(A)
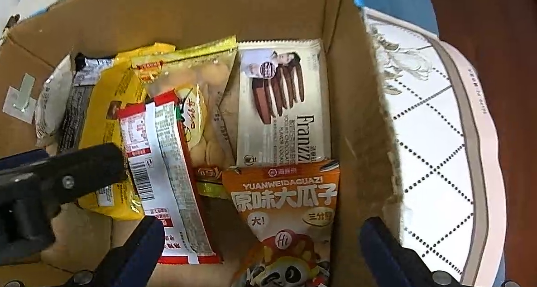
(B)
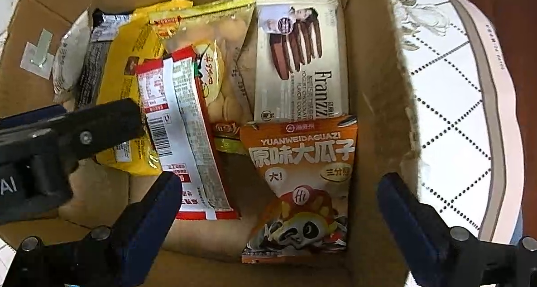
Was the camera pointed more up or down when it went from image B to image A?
Up.
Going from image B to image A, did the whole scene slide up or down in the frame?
Down.
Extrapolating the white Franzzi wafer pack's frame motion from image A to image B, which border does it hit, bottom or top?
Top.
